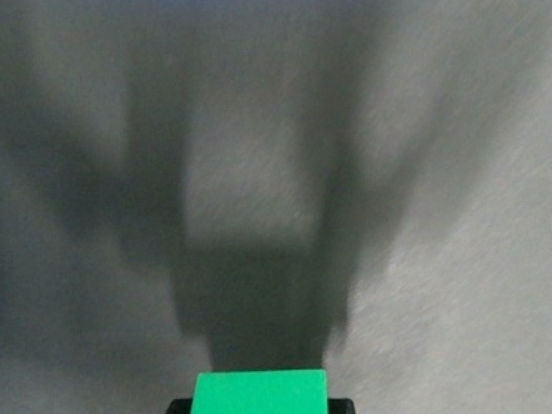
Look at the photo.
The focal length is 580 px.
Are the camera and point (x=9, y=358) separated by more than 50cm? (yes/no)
No
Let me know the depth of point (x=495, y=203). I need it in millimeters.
147mm
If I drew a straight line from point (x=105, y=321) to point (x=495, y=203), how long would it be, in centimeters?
12.2cm
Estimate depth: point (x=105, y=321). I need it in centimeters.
18.2cm
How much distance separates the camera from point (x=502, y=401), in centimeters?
17.8cm
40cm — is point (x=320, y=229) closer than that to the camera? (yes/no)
Yes
